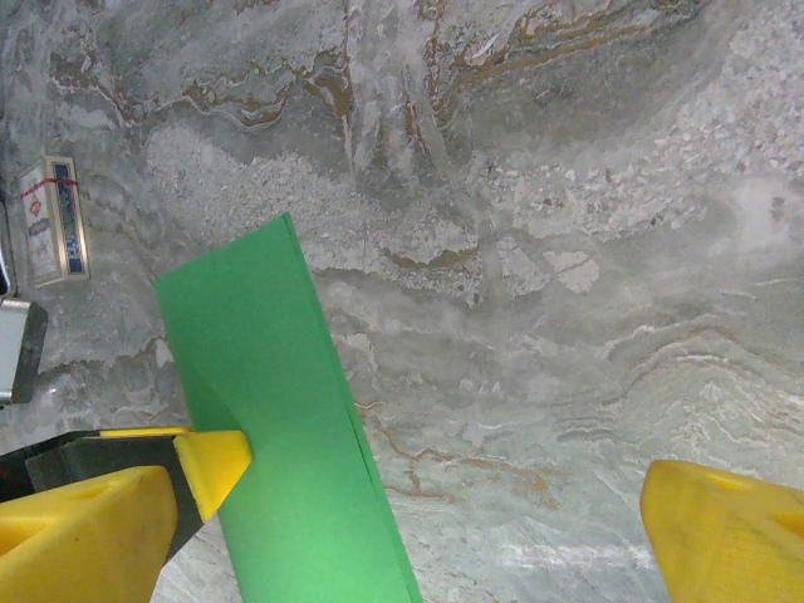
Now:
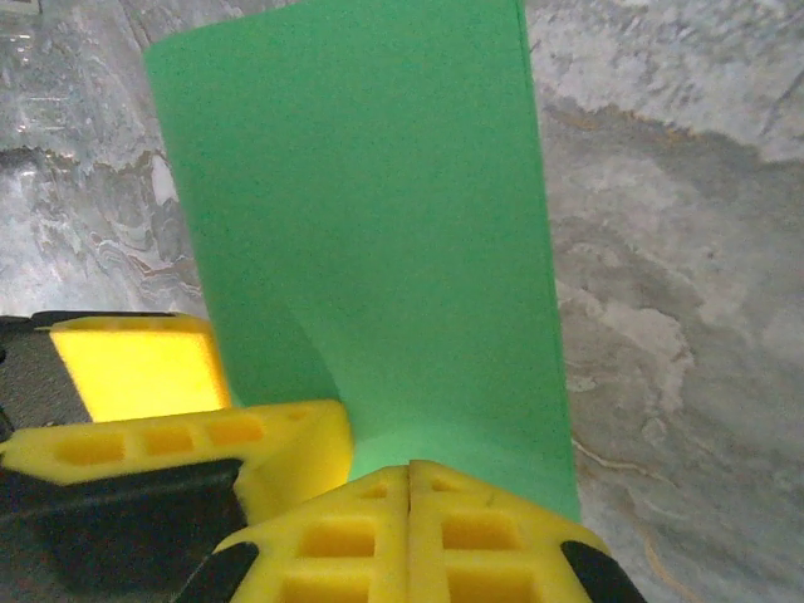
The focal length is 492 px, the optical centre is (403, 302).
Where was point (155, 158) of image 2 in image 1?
[157, 341]
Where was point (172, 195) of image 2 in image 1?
[168, 358]
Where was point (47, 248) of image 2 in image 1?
hidden
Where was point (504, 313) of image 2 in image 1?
[318, 355]
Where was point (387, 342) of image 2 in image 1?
[276, 386]
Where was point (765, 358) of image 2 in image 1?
[388, 336]
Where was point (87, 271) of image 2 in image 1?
hidden
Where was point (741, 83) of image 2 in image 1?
[354, 253]
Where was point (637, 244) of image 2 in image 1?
[347, 310]
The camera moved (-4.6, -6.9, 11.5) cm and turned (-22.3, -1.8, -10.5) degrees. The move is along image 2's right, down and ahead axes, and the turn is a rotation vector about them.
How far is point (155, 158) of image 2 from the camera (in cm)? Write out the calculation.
Match in image 1: (157, 341)
Lens distortion: small
With the camera's turn undone = (157, 341) rotated by (22.3, 1.8, 10.5) degrees = (176, 98)
Shift in y = 98 − 158 = -60 px
Pixels from centre = 98 − 302 = -204 px
Depth = (focal length × move down − pixels from centre × move ahead) / shift = (492 × (-6.9) − (-204) × 11.5) / (-60) = (-3394.8 − (-2346)) / (-60) = -1048.8 / (-60) = 17.5 cm
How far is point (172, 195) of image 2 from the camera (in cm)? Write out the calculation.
Match in image 1: (168, 358)
Lens distortion: small
With the camera's turn undone = (168, 358) rotated by (22.3, 1.8, 10.5) degrees = (187, 119)
Shift in y = 119 − 195 = -76 px
Pixels from centre = 119 − 302 = -183 px
Depth = (focal length × move down − pixels from centre × move ahead) / shift = (492 × (-6.9) − (-183) × 11.5) / (-76) = (-3394.8 − (-2104.5)) / (-76) = -1290.3 / (-76) = 17.0 cm
